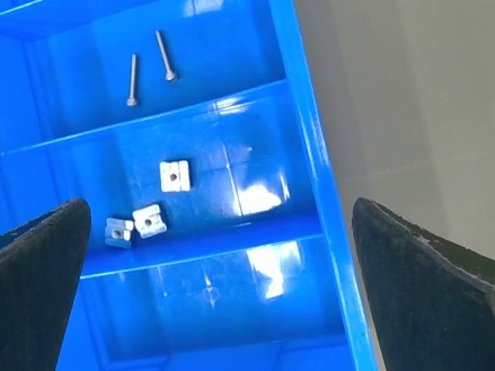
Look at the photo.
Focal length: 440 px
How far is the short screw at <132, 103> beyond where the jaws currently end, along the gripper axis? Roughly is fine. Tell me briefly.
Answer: Roughly 137 millimeters.
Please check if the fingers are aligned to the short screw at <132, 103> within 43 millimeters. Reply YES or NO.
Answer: NO
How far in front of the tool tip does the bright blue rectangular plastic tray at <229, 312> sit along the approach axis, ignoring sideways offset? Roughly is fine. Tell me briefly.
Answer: 27 millimeters or so.
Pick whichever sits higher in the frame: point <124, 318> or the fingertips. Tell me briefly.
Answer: In the frame, the fingertips appear higher than point <124, 318>.
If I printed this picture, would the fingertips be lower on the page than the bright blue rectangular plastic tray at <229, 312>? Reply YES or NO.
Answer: NO.
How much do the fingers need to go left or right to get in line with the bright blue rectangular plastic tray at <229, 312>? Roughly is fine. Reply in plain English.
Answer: For the bright blue rectangular plastic tray at <229, 312>: 3 millimeters to the right.
